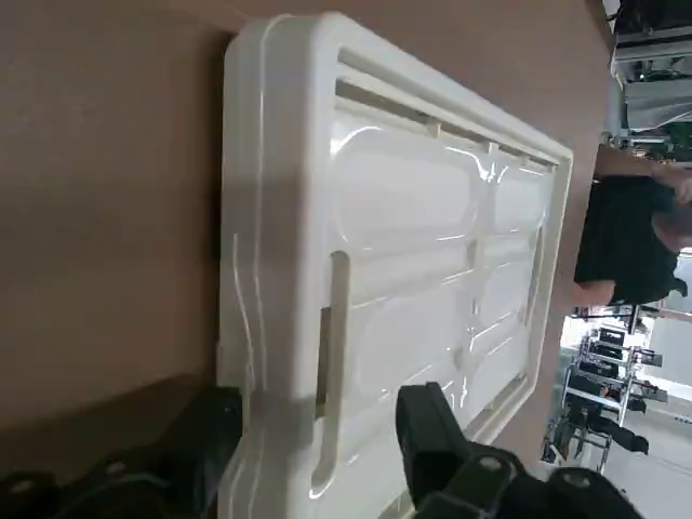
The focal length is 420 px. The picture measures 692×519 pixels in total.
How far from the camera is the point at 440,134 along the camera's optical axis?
0.239 meters

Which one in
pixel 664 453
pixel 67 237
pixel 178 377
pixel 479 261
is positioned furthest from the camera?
pixel 664 453

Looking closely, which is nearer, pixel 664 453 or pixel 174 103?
pixel 174 103

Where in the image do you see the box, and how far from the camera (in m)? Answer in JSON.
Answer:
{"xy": [411, 215], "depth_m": 0.229}

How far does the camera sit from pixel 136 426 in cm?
15.8

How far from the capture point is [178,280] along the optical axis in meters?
0.162

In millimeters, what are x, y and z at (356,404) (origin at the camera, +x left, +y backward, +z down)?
(-4, -216, 73)

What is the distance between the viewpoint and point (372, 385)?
22.6 cm

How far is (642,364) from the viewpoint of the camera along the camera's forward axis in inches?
226.58

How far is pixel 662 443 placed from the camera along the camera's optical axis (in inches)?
214.04

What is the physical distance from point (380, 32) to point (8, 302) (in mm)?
215

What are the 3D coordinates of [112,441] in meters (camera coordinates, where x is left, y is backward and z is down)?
(0.086, -0.151, 0.065)

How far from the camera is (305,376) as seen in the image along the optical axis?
0.512 feet

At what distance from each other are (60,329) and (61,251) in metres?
0.025

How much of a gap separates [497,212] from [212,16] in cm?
25.6

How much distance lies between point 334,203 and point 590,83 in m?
0.722

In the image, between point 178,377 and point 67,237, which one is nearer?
point 67,237

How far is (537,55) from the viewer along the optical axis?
17.92 inches
